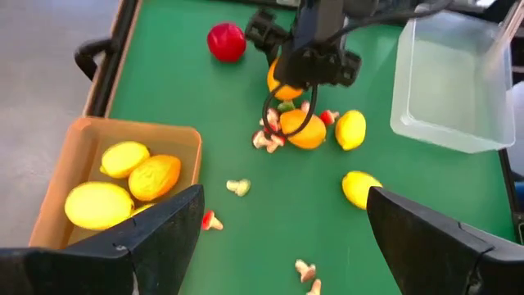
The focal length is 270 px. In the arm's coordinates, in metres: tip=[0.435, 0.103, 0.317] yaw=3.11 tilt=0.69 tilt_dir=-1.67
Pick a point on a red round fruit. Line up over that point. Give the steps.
Red round fruit: pixel (225, 41)
Spot straight below the gripper: (259, 232)
Error right in the image ≈ -0.063 m
Error up in the image ≈ 0.312 m
Image right, in the arm's axes = (cos(yaw), sin(yaw)) = (cos(3.11), sin(3.11)) = (-1.000, 0.032)
Image up, in the arm's axes = (-sin(yaw), cos(yaw)) = (-0.032, -1.000)
Move = error right · image right + error up · image up = -0.063 · (-1.000, 0.032) + 0.312 · (-0.032, -1.000) = (0.053, -0.314) m
New position = tip + move = (0.435, 0.103) + (0.053, -0.314) = (0.488, -0.211) m
Distance to move = √(0.053² + (-0.314)²) = 0.318 m
Lined up to begin with (within 0.02 m)? 0.318 ≥ 0.02, so no
